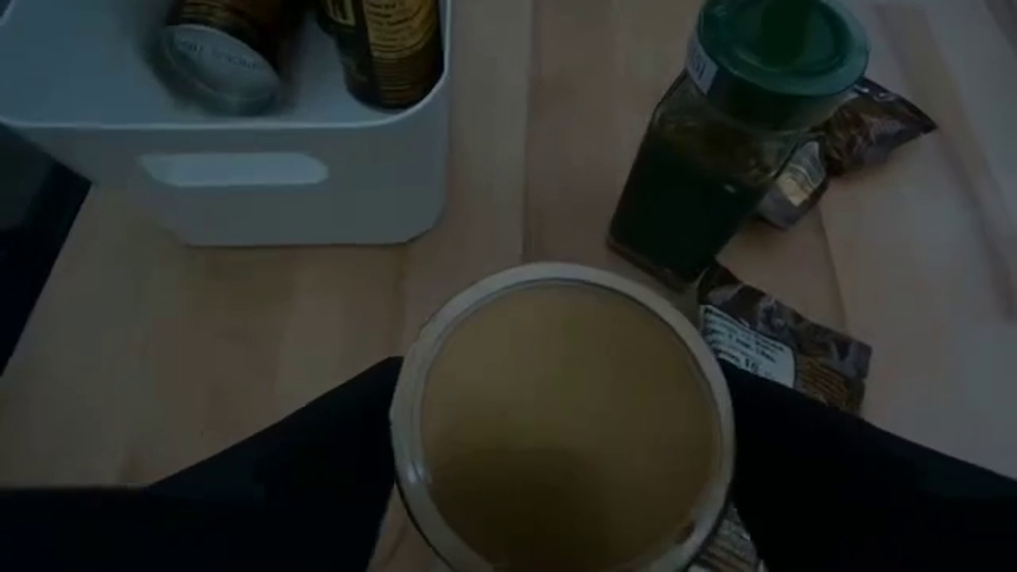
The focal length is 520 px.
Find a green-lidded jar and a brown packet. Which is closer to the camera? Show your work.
Green-lidded jar: pixel (779, 50), depth ≈ 13.1 cm
Brown packet: pixel (760, 336), depth ≈ 19.8 cm
Compare the depths: 13.1 < 19.8
Closer to the camera: green-lidded jar
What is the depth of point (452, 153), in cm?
24.8
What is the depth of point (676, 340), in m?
0.093
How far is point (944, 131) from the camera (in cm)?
26.5
